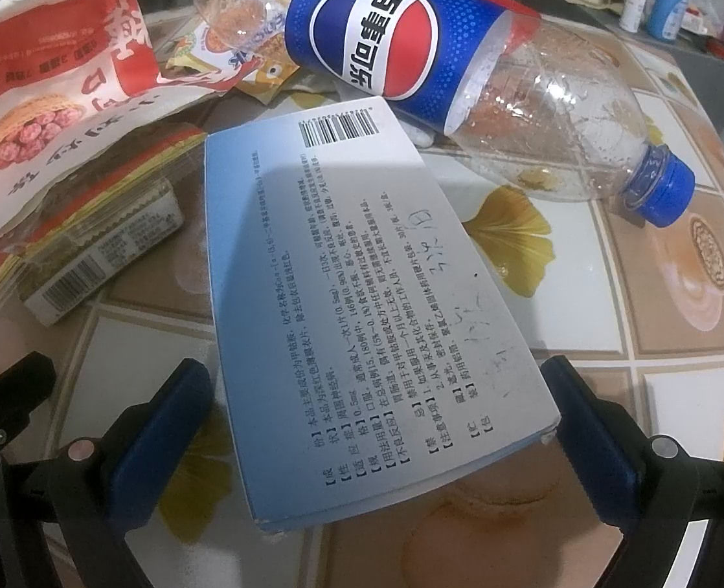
The estimated depth of the spot at [528, 84] from the camera is 4.7 inches.
From the viewpoint of this photo, the spot at [245, 461] is 3.1 inches away.
Looking through the camera, the spot at [265, 427] is about 3.2 inches away.
The spot at [712, 177] is at a depth of 6.8 inches.
Between the spot at [289, 45] and the spot at [382, 171], the greater distance from the camera belongs to the spot at [289, 45].
The spot at [648, 359] is at a depth of 4.9 inches.
A straight line from the spot at [245, 461] to the spot at [289, 45] would be 6.2 inches long.
